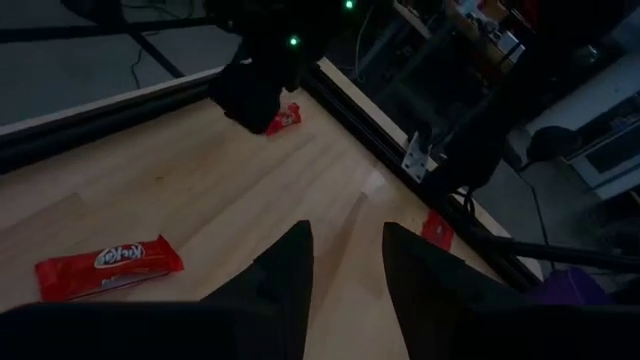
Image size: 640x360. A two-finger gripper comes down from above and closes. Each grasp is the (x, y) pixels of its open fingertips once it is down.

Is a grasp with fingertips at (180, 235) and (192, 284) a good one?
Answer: No

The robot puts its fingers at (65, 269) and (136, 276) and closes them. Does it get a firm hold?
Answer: No

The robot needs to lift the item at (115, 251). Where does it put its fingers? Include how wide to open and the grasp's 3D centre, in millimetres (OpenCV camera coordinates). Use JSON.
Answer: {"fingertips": [[116, 237], [128, 301]], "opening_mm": 54, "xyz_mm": [-157, 66, 252]}

